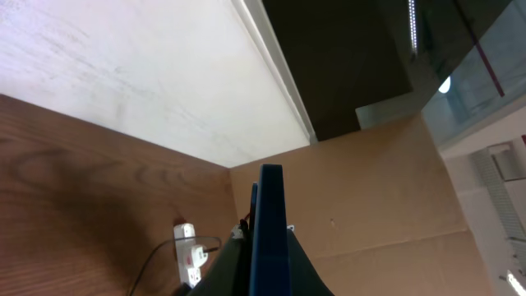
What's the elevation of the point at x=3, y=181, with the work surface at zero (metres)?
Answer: 0.000 metres
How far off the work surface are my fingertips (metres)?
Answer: 0.379 metres
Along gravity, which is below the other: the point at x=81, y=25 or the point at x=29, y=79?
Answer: the point at x=29, y=79
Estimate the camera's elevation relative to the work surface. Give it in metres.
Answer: 0.409 metres
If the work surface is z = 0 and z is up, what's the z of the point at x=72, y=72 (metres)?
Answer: 0.108 metres
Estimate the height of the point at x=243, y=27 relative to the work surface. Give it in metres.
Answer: 0.350 metres
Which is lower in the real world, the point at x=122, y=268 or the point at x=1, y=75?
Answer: the point at x=122, y=268
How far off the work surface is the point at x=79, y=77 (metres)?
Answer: 0.107 metres
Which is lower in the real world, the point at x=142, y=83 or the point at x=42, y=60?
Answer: the point at x=42, y=60
